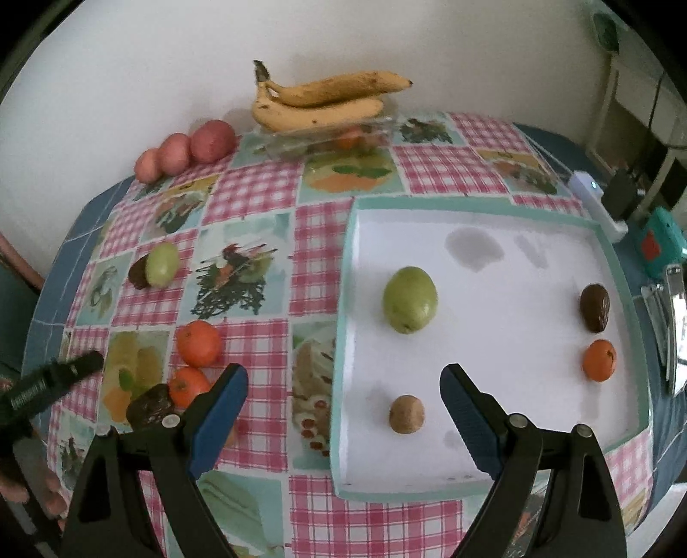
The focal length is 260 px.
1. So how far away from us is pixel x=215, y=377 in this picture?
19.9 cm
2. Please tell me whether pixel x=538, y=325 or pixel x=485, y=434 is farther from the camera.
pixel x=538, y=325
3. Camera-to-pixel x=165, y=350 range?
21.6 cm
